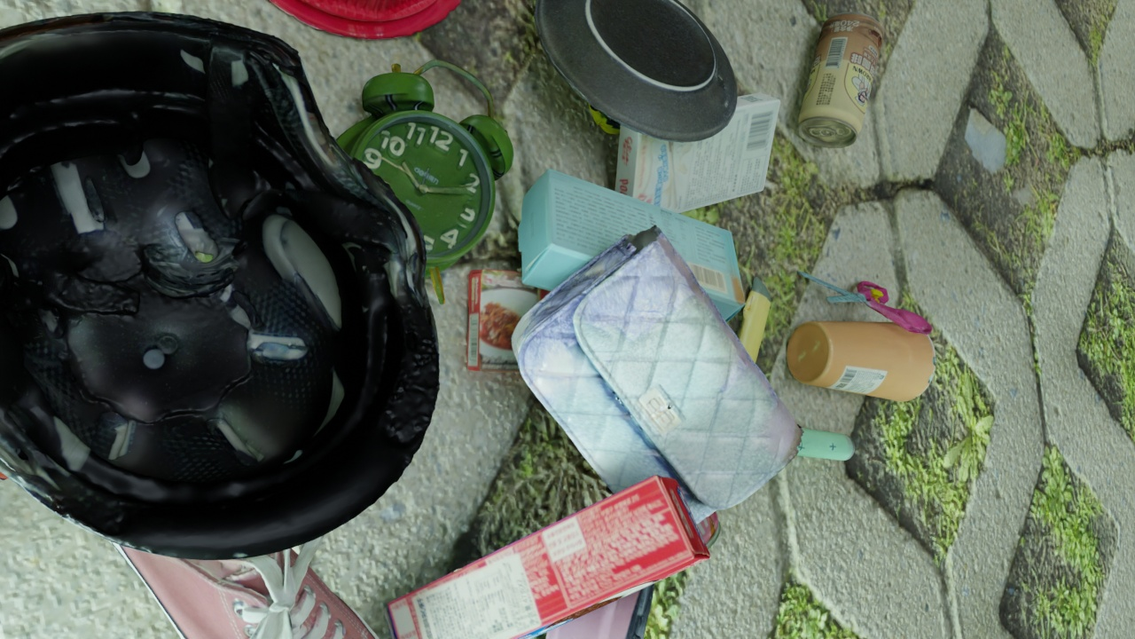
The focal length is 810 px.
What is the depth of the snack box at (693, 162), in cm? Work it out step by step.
Opposite edges: (615, 180), (774, 138)
Actual size: about 13.7 cm
Apparent size = sqrt((774 - 615)^2 + (180 - 138)^2) = 164 px
Depth = focal length * actual size / apparent size = 810 * 13.7 / 164 = 67.7 cm
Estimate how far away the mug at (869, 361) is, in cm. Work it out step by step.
Opposite edges: (787, 343), (935, 369)
Actual size: about 14.2 cm
Apparent size = sqrt((935 - 787)^2 + (369 - 343)^2) = 150 px
Depth = focal length * actual size / apparent size = 810 * 14.2 / 150 = 76.7 cm
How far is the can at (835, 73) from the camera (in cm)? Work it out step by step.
Opposite edges: (858, 14), (823, 146)
Actual size: about 13.0 cm
Apparent size = sqrt((858 - 823)^2 + (146 - 14)^2) = 137 px
Depth = focal length * actual size / apparent size = 810 * 13.0 / 137 = 76.9 cm
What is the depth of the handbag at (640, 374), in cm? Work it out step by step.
Opposite edges: (572, 274), (741, 502)
Actual size: about 19.5 cm
Apparent size = sqrt((741 - 572)^2 + (502 - 274)^2) = 284 px
Depth = focal length * actual size / apparent size = 810 * 19.5 / 284 = 55.6 cm
